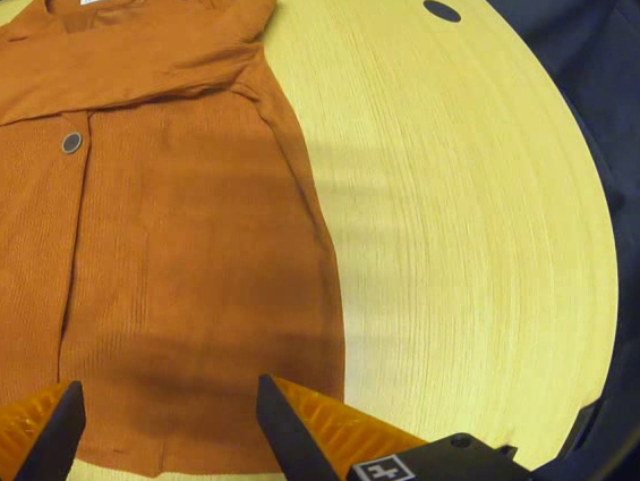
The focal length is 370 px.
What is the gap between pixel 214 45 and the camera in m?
0.270

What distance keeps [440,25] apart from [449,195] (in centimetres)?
28.9

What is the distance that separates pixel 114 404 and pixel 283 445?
0.527 ft

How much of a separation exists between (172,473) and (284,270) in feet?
0.629

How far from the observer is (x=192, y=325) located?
23.1 cm

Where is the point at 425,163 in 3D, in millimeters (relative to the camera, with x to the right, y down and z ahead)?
(99, -73, 313)

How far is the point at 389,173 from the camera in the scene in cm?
30.3

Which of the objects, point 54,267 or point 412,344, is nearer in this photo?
point 54,267

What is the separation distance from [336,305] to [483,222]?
16.0cm

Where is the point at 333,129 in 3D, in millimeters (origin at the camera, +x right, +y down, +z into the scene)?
(17, -106, 307)

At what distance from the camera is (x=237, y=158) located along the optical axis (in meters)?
0.275

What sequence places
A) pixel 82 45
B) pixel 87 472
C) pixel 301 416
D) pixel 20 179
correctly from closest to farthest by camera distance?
pixel 301 416 → pixel 87 472 → pixel 20 179 → pixel 82 45

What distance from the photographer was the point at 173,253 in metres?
0.241

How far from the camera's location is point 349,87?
0.326 metres

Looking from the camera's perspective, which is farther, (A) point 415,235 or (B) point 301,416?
(A) point 415,235

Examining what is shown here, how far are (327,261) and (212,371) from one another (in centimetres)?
11.8

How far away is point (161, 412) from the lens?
20.9 centimetres

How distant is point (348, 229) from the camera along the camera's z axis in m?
0.282

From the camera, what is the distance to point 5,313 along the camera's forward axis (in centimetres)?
19.5

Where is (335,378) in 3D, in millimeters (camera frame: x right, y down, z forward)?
(18, 108, 244)

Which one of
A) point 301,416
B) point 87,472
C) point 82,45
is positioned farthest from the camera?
point 82,45

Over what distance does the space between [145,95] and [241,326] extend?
22.6cm
